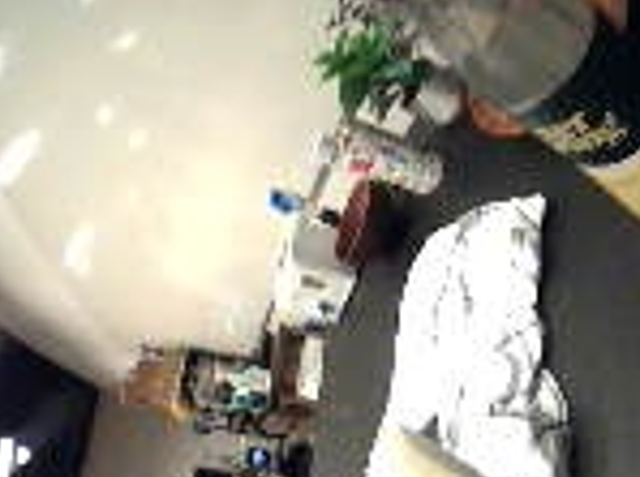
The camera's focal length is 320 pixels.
Looking at the point at (191, 449) and the point at (341, 307), the one further back is the point at (191, 449).
Measured from the camera, the point at (148, 83) is 78 cm away.
As for the point at (358, 105) and the point at (337, 376), the farther away is the point at (337, 376).
The camera sees the point at (332, 62) at a depth of 51 cm.
The 3D distance between the point at (191, 449) and the point at (45, 431) comes to 249 cm.
The point at (45, 431) appears at a camera distance of 332 cm.
